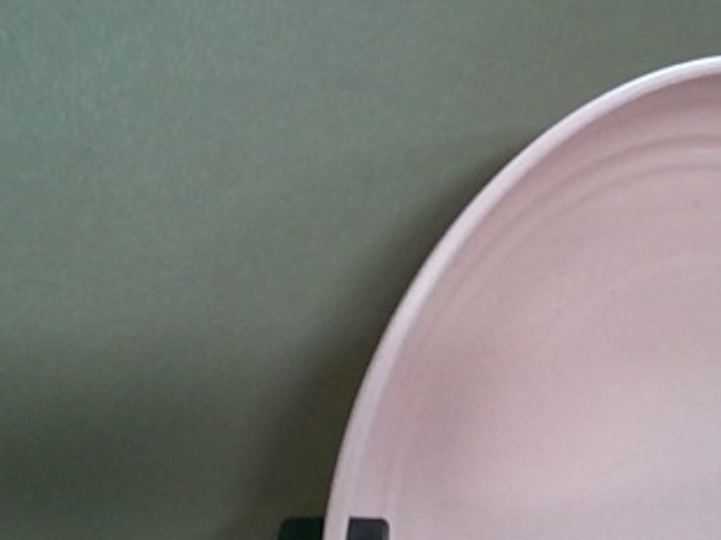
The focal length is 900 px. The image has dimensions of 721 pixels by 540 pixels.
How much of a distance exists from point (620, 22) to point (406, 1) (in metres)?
0.051

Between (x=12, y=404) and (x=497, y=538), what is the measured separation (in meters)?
0.096

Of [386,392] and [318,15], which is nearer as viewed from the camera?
[386,392]

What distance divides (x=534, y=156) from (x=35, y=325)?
0.099m

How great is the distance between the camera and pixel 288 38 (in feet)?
0.585

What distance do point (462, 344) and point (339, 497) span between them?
3.9 cm

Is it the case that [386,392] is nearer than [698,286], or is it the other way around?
[386,392]

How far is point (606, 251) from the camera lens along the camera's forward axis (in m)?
0.181

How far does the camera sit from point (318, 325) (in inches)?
7.14

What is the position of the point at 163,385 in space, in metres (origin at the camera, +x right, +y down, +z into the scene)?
(-0.037, 0.022, 0.173)

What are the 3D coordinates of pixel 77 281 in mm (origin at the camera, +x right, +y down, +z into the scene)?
(-53, 2, 169)

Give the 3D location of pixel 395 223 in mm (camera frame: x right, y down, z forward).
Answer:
(7, -10, 185)

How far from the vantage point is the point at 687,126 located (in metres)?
0.182

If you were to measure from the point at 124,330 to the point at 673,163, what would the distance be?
11.4cm

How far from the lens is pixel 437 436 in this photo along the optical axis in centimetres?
17.3

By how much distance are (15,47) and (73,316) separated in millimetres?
51

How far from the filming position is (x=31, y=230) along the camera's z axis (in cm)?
16.6

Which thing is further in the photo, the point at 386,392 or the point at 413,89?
the point at 413,89

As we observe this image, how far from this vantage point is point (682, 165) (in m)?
0.181

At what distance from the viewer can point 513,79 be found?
0.628ft

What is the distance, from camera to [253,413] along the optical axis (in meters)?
0.178
